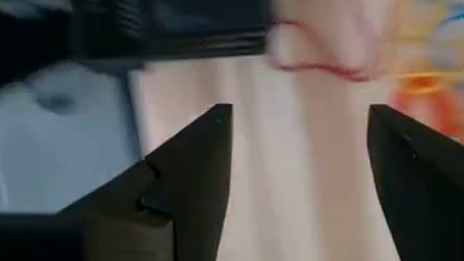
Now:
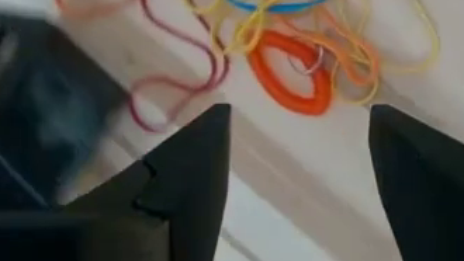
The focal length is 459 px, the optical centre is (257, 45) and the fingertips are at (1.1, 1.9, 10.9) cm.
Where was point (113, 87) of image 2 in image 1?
[267, 6]
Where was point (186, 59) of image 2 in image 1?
[349, 42]
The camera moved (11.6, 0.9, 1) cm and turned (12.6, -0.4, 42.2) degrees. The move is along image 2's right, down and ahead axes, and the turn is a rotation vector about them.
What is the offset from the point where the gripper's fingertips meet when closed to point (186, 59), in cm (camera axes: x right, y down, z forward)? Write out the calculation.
Same point in image 1: (349, 42)
Lens distortion: small
Without the rotation = (349, 42) rotated by (-12.6, 0.4, -42.2) degrees = (362, 72)
Disparity in x = 362 - 186 = 176 px
Pixels from centre = 362 - 257 = 105 px
Depth = (focal length × move right - pixels from centre × move ahead) / disparity = (459 × 11.6 - 105 × 1) / 176 = (5324.4 - 105) / 176 = 5219.4 / 176 = 29.7 cm
Right of the camera = (x - centre x) × depth / focal length = (186 - 257) × 29.7 / 459 = -4.6 cm
Down from the camera = (y - centre y) × depth / focal length = (59 - 45) × 29.7 / 459 = 0.9 cm
From the fingertips = (right, down, depth) - fingertips = (-4.6, 0.9, 29.7) - (1.1, 1.9, 10.9) = (-5.7, -1.0, 18.8) cm
Is that point where the fingertips would close? no
